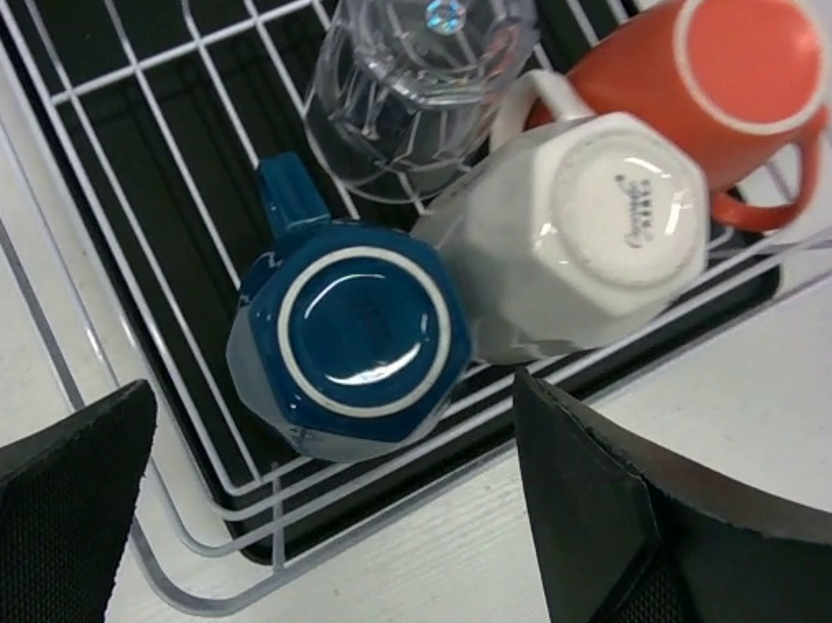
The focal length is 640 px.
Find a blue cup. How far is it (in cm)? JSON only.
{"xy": [352, 332], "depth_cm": 17.3}
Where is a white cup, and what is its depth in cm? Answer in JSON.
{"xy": [589, 234], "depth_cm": 18.6}
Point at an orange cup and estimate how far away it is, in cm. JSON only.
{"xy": [729, 58], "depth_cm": 20.9}
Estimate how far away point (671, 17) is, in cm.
21.2
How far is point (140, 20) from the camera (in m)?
0.319
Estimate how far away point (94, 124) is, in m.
0.304
